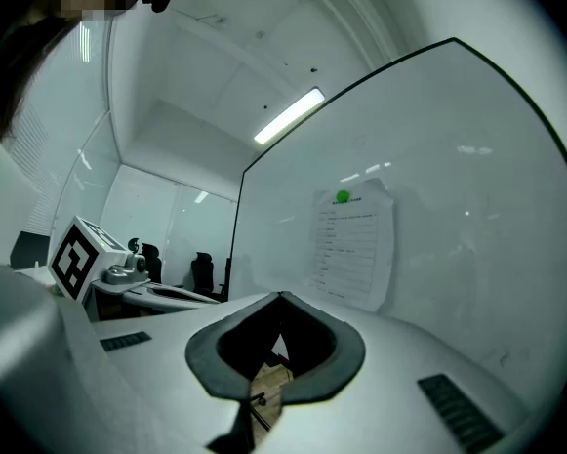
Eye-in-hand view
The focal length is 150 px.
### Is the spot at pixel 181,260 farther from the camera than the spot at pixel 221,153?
No.

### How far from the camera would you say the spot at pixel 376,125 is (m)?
0.30

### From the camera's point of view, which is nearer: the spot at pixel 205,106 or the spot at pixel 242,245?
spot at pixel 242,245

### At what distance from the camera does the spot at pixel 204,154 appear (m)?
2.74

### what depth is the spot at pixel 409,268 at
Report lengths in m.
0.21

